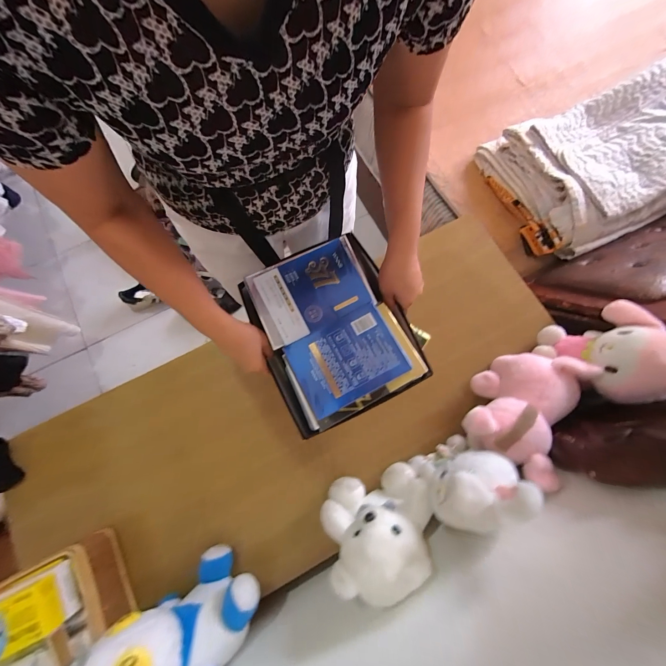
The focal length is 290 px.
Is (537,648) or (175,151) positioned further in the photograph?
(537,648)

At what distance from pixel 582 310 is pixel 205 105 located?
0.751m

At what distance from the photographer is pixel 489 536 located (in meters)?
0.385

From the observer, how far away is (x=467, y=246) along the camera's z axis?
747 millimetres

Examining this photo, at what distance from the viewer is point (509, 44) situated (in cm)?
102.6

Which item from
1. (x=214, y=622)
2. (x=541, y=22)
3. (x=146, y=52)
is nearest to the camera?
(x=146, y=52)

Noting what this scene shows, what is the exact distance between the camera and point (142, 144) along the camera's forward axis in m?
0.236

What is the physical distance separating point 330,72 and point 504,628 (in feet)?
1.932

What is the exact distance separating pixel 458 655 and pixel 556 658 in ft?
0.421

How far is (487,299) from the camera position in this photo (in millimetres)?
698

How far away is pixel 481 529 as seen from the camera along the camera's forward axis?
0.399 meters

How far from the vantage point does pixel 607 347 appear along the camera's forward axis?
0.491 metres

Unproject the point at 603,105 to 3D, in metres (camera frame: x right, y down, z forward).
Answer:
(0.761, -0.639, 0.815)

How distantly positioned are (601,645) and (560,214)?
851 millimetres

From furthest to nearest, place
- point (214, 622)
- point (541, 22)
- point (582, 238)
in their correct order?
1. point (541, 22)
2. point (582, 238)
3. point (214, 622)

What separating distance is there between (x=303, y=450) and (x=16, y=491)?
1.902 feet

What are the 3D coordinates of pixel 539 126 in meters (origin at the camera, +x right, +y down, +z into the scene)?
(0.571, -0.570, 0.800)

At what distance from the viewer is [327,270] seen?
464mm

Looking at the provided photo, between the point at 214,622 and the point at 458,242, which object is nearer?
the point at 214,622

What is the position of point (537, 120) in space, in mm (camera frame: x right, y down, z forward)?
(573, -593, 810)

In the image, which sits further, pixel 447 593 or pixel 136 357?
pixel 136 357

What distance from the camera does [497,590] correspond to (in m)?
0.352

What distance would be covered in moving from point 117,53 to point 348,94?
16.6 centimetres
